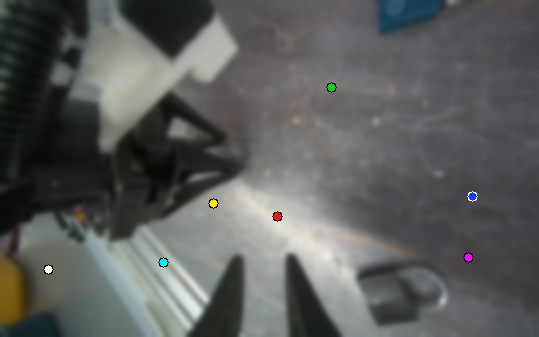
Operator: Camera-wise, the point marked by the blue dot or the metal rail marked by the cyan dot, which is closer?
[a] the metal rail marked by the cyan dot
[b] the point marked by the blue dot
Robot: [b] the point marked by the blue dot
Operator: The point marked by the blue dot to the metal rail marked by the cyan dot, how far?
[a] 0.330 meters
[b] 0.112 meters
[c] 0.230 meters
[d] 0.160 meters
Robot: [a] 0.330 meters
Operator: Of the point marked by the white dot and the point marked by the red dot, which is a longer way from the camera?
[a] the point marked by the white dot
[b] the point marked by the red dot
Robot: [a] the point marked by the white dot
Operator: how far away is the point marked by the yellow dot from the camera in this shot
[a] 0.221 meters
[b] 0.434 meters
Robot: [a] 0.221 meters
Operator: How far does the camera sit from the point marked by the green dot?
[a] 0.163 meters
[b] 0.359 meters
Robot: [a] 0.163 meters
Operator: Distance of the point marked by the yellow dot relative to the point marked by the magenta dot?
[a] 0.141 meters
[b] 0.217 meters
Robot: [b] 0.217 meters
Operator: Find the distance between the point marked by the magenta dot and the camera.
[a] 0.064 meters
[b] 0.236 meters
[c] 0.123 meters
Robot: [c] 0.123 meters
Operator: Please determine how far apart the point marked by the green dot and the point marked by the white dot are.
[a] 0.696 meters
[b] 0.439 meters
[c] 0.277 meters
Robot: [a] 0.696 meters
